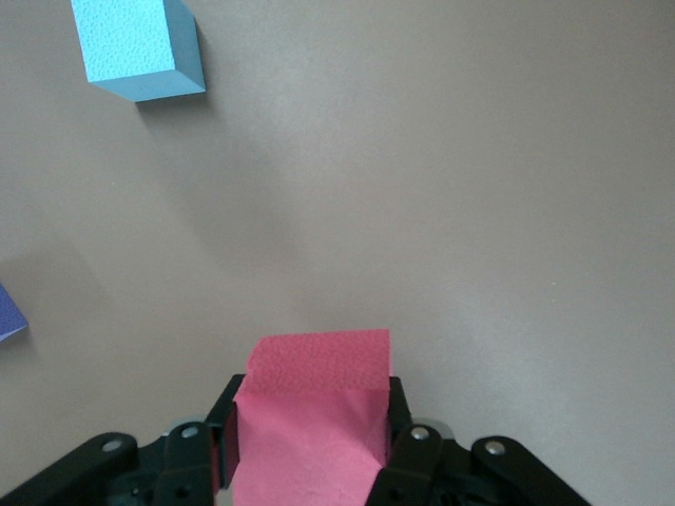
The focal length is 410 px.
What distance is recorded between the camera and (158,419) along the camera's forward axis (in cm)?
36.4

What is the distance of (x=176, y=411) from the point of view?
0.36m

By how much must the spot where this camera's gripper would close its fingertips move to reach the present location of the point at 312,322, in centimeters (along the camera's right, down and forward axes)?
(-1.4, -0.7, 18.4)

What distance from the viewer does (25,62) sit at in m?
0.32

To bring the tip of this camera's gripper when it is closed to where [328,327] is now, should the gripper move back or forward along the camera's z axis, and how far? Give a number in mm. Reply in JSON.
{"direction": "forward", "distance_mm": 185}

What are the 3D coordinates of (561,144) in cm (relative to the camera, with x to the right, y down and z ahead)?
(17.7, -9.0, 32.5)

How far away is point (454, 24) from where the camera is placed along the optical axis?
1.029 feet

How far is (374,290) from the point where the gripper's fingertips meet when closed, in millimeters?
187

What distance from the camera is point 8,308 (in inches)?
13.58

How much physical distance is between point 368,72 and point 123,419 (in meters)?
0.37

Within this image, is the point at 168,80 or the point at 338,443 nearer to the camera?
the point at 338,443

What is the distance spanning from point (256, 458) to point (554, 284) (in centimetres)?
29.3

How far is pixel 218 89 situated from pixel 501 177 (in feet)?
0.78

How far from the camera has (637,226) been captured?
33.4 centimetres

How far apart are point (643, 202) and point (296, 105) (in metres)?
0.29

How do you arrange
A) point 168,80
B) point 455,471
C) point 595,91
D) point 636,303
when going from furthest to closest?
1. point 636,303
2. point 595,91
3. point 168,80
4. point 455,471

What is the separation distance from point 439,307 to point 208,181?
21.8 centimetres

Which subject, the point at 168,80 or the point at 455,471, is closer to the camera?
the point at 455,471

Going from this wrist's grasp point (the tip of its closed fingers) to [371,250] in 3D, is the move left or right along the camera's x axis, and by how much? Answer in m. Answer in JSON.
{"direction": "right", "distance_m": 0.036}

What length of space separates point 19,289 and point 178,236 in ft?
0.49

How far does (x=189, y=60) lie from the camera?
0.29 m

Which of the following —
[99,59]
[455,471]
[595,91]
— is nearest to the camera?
[455,471]

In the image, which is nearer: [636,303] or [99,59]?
[99,59]

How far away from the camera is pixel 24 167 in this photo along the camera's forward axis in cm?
33.4

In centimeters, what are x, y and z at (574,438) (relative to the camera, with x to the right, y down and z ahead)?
(20.8, 16.1, 36.1)

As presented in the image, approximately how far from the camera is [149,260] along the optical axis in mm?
343

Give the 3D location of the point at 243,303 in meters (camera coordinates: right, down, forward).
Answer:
(-0.083, 0.039, 0.347)
